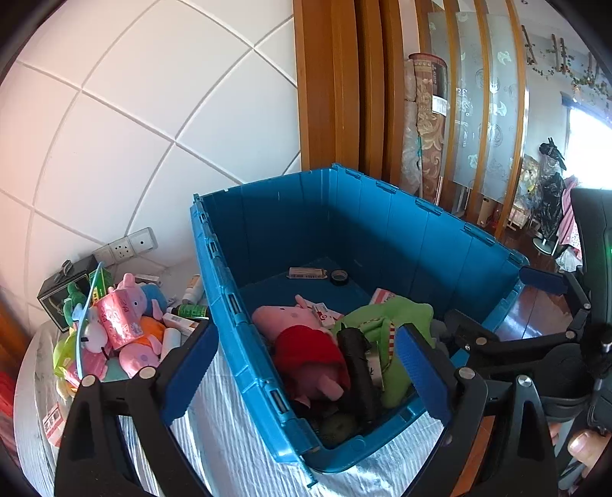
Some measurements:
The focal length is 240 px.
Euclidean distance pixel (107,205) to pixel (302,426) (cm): 80.2
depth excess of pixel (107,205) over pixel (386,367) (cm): 22.6
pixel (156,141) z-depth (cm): 54.5
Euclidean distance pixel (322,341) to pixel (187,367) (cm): 23.5
